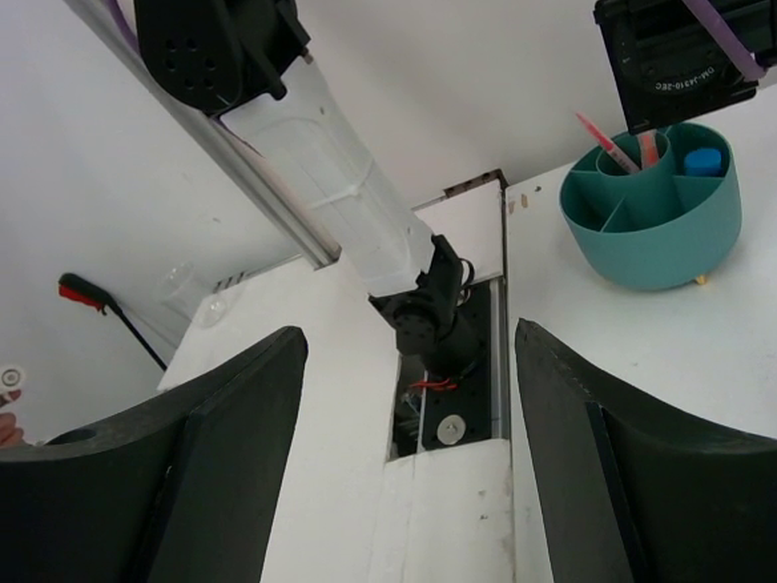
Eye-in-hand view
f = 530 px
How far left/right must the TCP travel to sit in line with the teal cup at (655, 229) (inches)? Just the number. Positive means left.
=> -7.3
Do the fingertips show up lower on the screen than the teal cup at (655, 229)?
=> yes
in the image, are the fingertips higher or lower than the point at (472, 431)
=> higher
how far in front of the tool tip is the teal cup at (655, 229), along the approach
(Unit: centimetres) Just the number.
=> 20.7
